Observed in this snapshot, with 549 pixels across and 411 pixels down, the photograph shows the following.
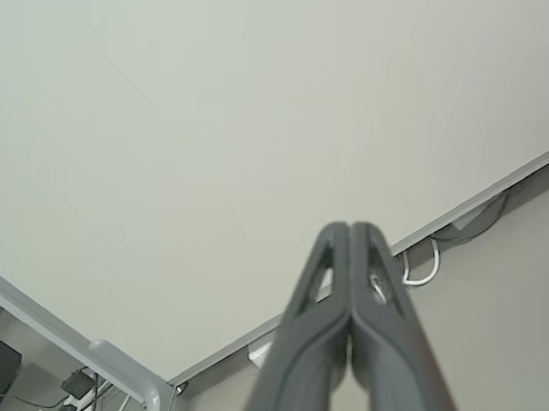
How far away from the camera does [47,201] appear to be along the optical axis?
2.812 ft

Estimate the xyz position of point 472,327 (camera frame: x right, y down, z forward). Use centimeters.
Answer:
(28.7, 17.8, 70.7)

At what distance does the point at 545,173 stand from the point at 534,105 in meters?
0.176

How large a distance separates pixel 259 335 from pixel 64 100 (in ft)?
1.702

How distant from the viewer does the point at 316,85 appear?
71.6cm

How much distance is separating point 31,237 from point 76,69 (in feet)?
1.031

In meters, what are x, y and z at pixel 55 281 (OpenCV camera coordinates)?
(-0.374, 0.132, 0.944)

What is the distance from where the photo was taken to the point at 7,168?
830mm

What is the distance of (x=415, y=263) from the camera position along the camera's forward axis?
898mm

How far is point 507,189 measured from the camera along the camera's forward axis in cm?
85.2

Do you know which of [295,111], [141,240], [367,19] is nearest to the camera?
[367,19]

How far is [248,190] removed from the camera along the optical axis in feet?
2.675

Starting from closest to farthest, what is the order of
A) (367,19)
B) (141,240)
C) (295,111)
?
(367,19) < (295,111) < (141,240)

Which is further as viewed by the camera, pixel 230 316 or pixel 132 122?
pixel 230 316

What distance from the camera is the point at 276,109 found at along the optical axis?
29.13 inches

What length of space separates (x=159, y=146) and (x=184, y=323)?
35.9 centimetres

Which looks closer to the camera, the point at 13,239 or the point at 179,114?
the point at 179,114

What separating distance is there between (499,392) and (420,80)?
432 mm

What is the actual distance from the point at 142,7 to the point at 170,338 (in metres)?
0.595

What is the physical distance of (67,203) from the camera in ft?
2.810

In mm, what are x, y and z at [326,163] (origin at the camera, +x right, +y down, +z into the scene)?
(80, -64, 777)

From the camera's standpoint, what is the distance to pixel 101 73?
0.738 m

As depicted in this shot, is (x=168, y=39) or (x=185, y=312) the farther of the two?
(x=185, y=312)
